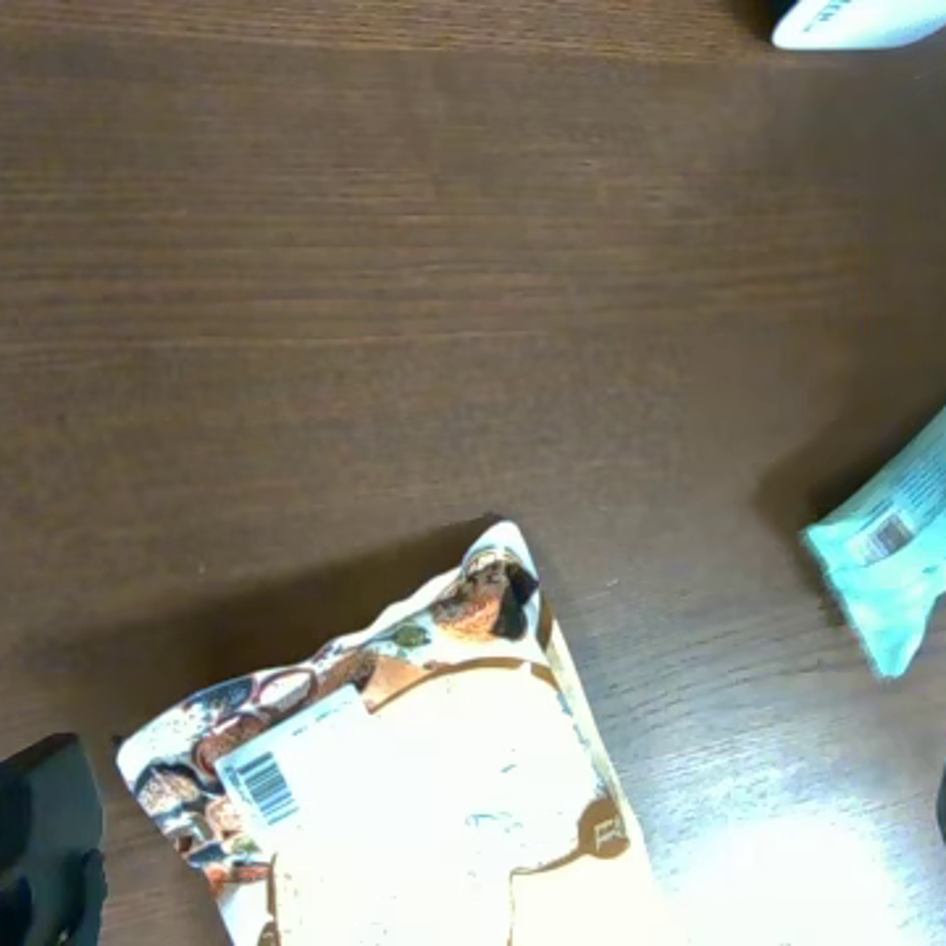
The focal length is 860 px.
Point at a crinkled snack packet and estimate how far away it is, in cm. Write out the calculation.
Pixel: (379, 789)
Opposite edges: (207, 882), (593, 728)
Size in the image = sqrt((593 - 207)^2 + (882 - 728)^2) = 416 px
Physical size ≈ 14.3 cm
Distance from the camera = focal length * physical size / size in the image = 860 * 14.3 / 416 = 29.6 cm
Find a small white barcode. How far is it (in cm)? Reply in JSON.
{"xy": [264, 776], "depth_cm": 27.1}
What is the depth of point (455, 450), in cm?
32.1
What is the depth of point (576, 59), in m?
0.334
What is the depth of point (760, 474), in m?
0.368
